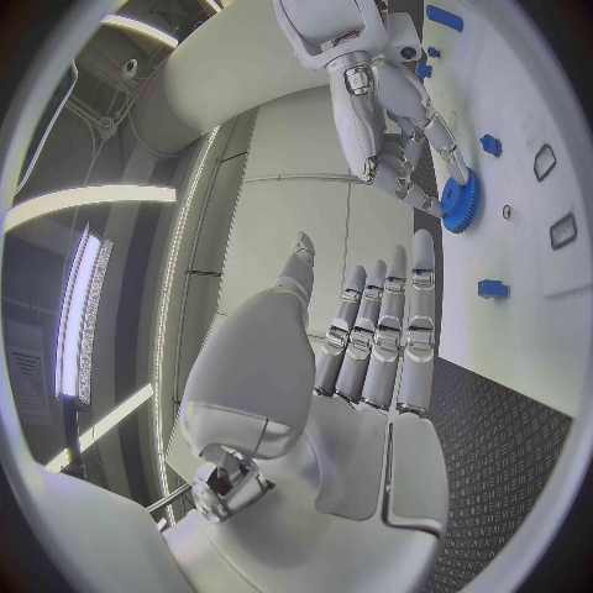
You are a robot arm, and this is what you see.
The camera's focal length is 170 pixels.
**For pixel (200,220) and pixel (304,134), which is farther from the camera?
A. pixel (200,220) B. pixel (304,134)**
A

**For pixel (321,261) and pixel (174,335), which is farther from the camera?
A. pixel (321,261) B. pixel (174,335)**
B

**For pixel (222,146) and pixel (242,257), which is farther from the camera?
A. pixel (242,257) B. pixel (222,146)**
B

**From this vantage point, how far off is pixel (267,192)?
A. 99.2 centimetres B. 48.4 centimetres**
A

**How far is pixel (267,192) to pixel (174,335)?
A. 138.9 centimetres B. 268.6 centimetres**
A

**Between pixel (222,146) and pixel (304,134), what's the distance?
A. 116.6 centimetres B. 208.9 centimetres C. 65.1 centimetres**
A

